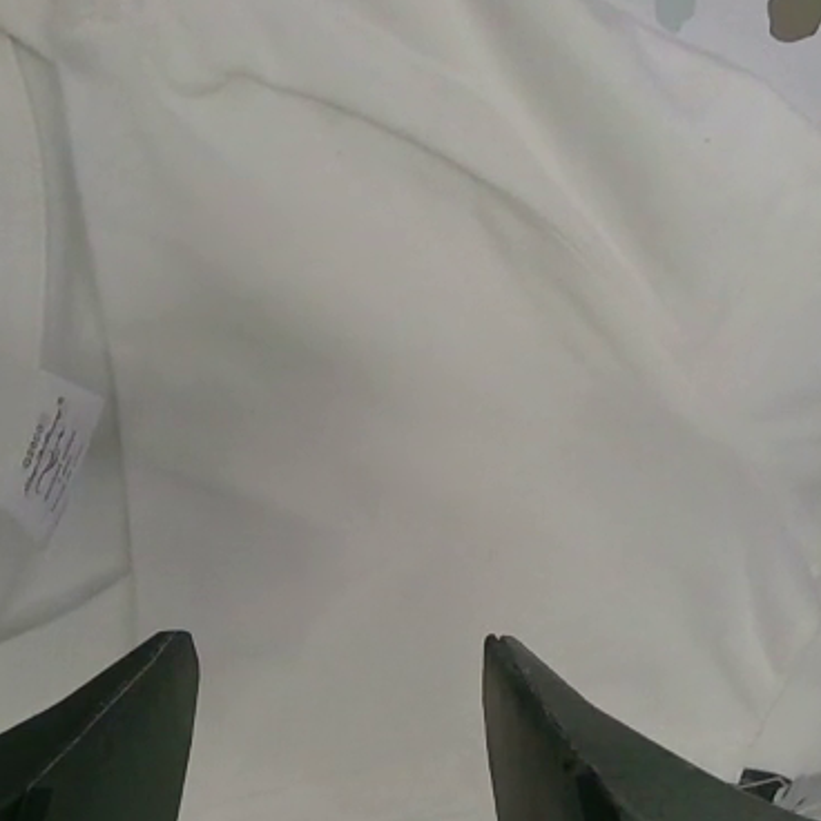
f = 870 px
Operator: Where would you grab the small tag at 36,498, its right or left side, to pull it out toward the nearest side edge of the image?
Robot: Left
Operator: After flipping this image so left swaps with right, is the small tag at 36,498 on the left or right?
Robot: Right
